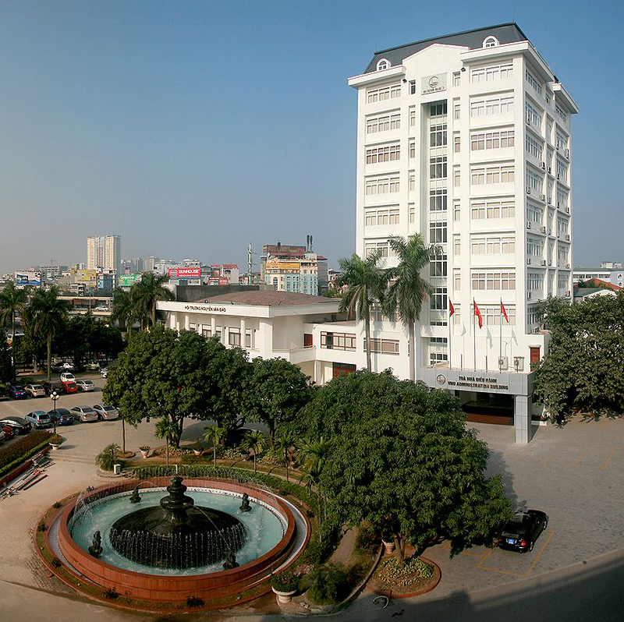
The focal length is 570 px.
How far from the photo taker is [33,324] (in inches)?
1864

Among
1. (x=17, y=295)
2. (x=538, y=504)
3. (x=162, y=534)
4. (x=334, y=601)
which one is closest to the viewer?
(x=334, y=601)

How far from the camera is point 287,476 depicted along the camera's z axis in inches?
956

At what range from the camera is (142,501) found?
21.9 meters

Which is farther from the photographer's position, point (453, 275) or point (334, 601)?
point (453, 275)

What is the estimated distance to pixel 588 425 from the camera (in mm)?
32188

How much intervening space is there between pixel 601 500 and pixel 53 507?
2074 cm

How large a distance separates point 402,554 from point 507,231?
22742 mm

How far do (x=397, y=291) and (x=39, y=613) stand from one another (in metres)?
24.6

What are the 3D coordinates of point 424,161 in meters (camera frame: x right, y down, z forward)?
(7.14, -9.46, 36.03)

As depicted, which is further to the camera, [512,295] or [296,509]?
[512,295]

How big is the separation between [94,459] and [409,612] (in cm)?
1824

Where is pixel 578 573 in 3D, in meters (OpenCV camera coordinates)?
(7.71, 7.60, 16.48)

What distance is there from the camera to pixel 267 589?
15688 mm

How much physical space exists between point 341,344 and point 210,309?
11.1 metres

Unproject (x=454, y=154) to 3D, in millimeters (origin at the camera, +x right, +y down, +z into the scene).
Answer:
(8769, -9634, 35062)

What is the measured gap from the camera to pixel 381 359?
123 ft

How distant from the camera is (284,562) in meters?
17.2

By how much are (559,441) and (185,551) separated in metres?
20.9

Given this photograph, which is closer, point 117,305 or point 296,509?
point 296,509

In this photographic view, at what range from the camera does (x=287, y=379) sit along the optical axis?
2642cm

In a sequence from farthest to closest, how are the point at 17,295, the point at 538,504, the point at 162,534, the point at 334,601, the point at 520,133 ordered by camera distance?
the point at 17,295 > the point at 520,133 > the point at 538,504 > the point at 162,534 > the point at 334,601

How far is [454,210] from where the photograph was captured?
115 ft
